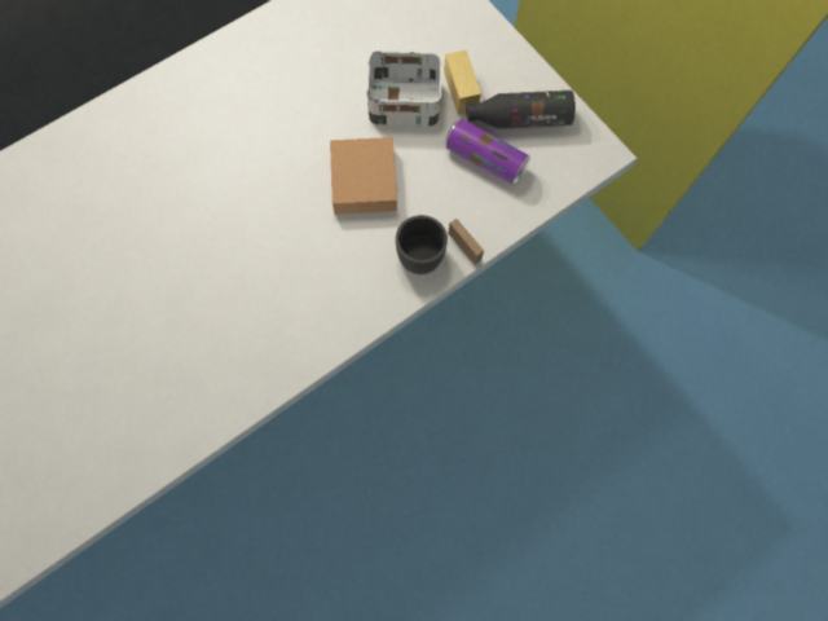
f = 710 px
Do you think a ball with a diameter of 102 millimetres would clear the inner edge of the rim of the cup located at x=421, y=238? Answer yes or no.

No

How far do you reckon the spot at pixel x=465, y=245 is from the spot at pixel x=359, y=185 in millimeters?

190

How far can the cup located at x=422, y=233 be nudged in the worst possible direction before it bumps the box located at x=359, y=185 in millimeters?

44

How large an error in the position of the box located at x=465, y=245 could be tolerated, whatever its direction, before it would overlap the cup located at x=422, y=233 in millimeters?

17

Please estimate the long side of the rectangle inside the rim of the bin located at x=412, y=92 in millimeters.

113

